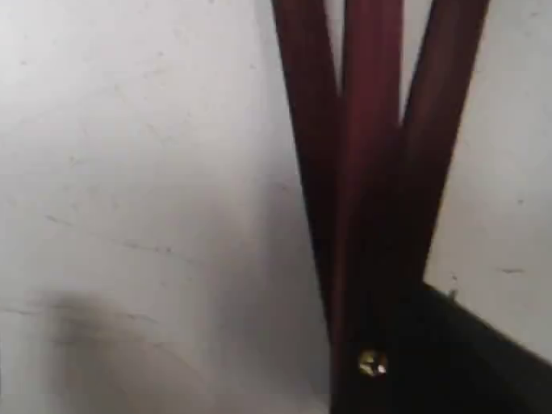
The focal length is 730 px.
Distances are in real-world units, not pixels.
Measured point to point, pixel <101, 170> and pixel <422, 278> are 75 millimetres apart.
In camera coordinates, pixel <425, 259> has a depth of 167 millimetres.
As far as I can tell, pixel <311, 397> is 166 millimetres from the camera.
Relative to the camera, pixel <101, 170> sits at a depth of 145 millimetres.
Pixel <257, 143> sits 154 millimetres from the camera.
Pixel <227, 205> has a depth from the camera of 154 millimetres.
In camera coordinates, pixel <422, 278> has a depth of 168 millimetres.
